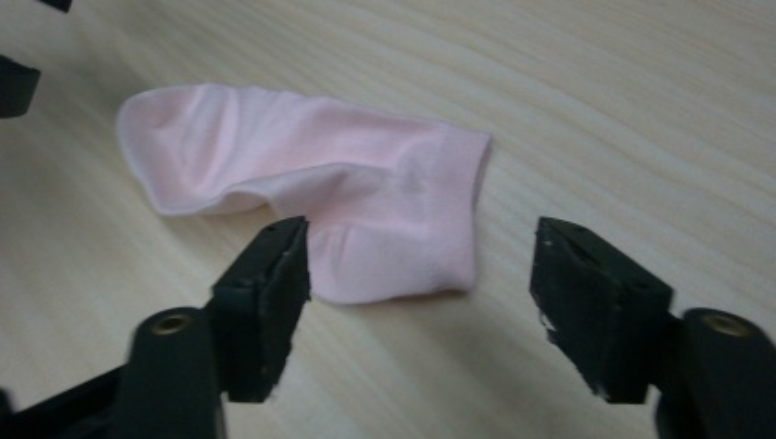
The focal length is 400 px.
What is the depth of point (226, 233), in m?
0.174
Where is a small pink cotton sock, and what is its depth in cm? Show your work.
Pixel: (233, 150)
Opposite edges: (132, 171), (473, 220)
Span in the image = √((473 − 132)² + (220 − 171)²) = 345 px
Actual span ≈ 14.2 cm
Depth = focal length × actual span ÷ span in the image = 400 × 14.2 ÷ 345 = 16.5 cm
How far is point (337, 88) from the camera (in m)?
0.191
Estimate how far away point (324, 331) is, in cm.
15.4
